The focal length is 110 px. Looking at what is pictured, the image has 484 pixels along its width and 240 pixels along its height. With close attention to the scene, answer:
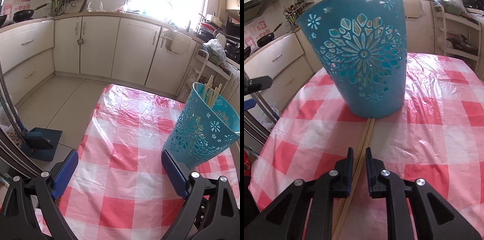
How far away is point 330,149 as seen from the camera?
0.150m

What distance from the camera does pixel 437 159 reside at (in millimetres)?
107

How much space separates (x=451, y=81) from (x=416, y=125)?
0.153 meters

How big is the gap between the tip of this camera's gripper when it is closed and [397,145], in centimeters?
4.6

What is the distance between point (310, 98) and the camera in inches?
9.87

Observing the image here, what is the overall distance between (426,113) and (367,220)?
159 mm

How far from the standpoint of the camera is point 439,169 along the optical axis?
9.8cm

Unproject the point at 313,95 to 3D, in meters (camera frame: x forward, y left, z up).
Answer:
(0.256, 0.123, 0.062)

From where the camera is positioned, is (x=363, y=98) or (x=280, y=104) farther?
(x=280, y=104)

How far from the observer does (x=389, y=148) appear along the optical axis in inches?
5.25

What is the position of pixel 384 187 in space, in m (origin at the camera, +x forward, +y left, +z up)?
(0.067, -0.014, -0.045)

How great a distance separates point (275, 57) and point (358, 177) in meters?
1.298

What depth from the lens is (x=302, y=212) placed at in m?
0.044

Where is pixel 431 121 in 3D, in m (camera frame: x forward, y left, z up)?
(0.140, -0.095, -0.002)

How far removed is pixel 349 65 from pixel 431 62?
0.888 feet

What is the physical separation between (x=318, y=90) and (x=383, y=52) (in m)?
0.219

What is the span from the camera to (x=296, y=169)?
0.138 meters

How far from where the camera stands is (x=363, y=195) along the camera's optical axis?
0.336ft

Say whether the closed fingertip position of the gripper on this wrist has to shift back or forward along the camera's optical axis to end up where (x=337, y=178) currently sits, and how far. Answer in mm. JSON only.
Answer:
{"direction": "back", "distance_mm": 56}

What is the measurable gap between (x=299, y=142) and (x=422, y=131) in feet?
0.634

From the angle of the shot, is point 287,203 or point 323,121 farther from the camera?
point 323,121

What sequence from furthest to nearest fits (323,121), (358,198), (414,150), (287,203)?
(323,121), (414,150), (358,198), (287,203)

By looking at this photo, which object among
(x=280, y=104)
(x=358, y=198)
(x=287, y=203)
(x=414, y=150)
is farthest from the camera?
(x=280, y=104)

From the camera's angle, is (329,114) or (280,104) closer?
(329,114)

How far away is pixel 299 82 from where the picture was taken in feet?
3.913

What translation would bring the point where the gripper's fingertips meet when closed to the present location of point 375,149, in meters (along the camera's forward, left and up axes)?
(0.009, -0.018, 0.004)

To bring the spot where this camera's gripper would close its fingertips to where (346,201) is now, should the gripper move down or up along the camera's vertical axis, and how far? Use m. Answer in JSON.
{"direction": "down", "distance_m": 0.048}
